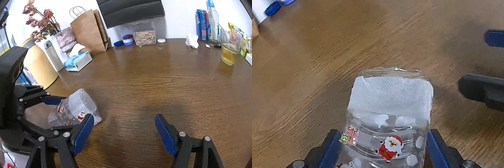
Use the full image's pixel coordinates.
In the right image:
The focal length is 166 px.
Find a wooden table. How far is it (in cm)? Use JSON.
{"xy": [411, 12], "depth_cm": 21.9}
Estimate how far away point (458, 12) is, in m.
0.205
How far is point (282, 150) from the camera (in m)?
0.168
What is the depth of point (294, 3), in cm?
32.8
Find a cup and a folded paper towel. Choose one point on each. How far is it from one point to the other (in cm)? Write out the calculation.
Cup: pixel (386, 146), depth ≈ 10.4 cm
Folded paper towel: pixel (391, 95), depth ≈ 11.9 cm
Gap in the image plane ≈ 3.3 cm
Depth gap = 11.9 − 10.4 = 1.5 cm
Total distance = √(gap in the image plane² + depth gap²) = √(3.3² + 1.5²) = 3.6 cm
